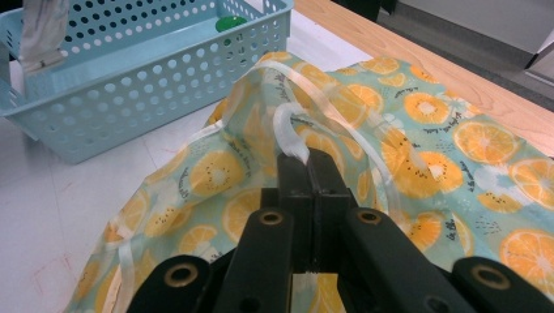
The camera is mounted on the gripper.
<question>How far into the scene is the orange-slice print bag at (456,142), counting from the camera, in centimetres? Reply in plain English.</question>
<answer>The orange-slice print bag at (456,142) is at a depth of 27.0 centimetres.</answer>
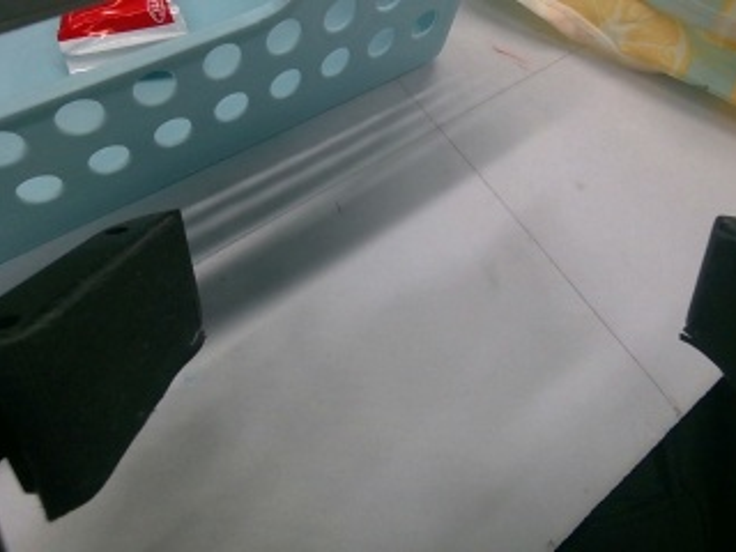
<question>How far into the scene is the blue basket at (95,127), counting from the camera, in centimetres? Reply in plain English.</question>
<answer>The blue basket at (95,127) is at a depth of 10.4 centimetres.</answer>
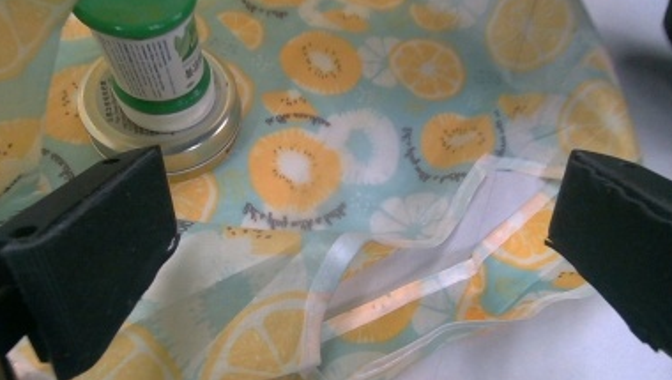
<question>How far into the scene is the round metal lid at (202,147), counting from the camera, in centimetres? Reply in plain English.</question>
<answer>The round metal lid at (202,147) is at a depth of 17.0 centimetres.</answer>
